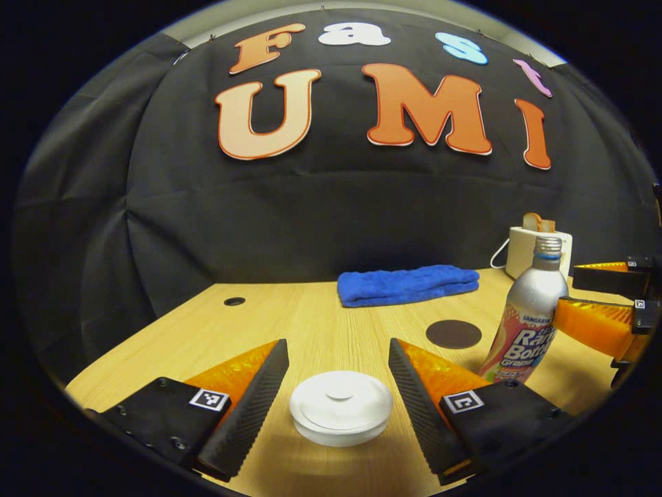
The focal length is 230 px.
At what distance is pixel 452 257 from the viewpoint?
1.957 feet

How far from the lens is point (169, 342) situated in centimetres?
30.7

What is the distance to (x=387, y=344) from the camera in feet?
1.076

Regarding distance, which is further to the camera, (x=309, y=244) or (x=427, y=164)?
(x=309, y=244)

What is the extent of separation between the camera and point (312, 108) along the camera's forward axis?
494 millimetres

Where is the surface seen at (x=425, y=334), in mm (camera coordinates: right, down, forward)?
(164, 170, 334)

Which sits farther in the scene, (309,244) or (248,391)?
(309,244)

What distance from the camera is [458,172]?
49.7cm

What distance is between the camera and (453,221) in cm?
55.5

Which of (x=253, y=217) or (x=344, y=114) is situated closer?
(x=344, y=114)

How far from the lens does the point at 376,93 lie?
455 millimetres

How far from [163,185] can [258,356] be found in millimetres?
720

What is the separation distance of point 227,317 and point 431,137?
0.724 m

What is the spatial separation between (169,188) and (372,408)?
2.572 ft

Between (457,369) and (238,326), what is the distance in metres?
0.432

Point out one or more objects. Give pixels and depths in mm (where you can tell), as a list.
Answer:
- water bottle (527, 324)
- teacup lid (340, 404): 137 mm
- coaster (454, 334): 308 mm

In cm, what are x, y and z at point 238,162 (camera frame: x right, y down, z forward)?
(-27.0, -28.3, 55.6)

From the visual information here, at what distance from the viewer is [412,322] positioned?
1.273ft
